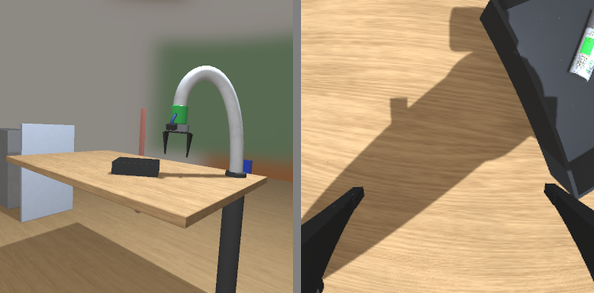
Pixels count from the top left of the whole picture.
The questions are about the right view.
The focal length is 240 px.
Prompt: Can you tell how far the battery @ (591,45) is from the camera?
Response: 15.6 centimeters

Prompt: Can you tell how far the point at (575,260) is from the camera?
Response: 24.5 centimeters

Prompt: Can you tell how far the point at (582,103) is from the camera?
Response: 18.7 centimeters

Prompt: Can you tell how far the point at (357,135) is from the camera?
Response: 19.8 centimeters

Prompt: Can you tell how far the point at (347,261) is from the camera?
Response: 24.2 centimeters

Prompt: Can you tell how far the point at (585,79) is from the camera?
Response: 16.5 centimeters

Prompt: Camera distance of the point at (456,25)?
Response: 17.2 centimeters

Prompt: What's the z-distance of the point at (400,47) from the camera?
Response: 17.7 centimeters

